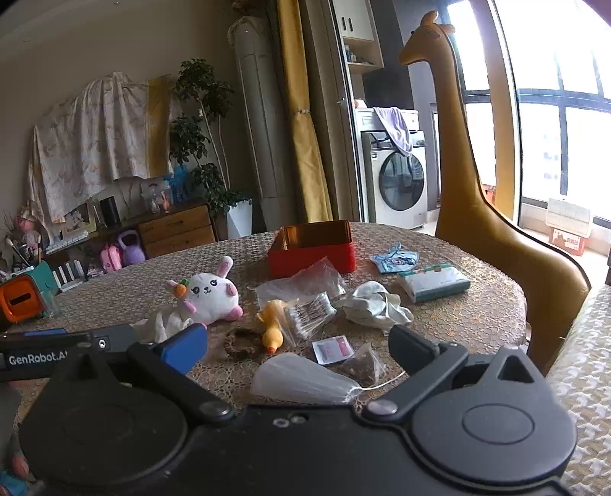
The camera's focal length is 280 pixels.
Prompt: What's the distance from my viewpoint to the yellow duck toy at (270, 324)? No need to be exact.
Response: 43 centimeters from the camera.

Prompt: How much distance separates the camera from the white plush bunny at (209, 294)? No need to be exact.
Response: The camera is 45 centimeters from the white plush bunny at (209, 294).

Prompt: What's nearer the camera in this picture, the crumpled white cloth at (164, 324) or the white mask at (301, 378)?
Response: Looks like the white mask.

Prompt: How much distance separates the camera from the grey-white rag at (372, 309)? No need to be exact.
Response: About 41 centimeters.

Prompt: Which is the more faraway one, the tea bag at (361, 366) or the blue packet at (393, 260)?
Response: It's the blue packet.

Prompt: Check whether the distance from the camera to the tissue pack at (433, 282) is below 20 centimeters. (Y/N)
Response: N.

